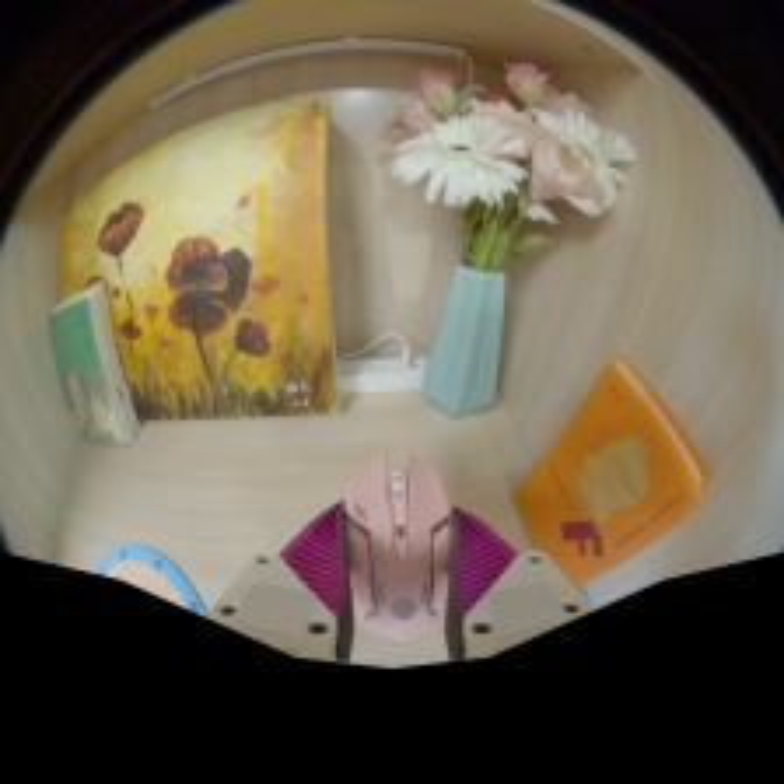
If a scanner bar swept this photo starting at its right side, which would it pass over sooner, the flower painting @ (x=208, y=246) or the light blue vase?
the light blue vase
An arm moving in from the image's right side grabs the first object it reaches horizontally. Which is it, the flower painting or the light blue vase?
the light blue vase
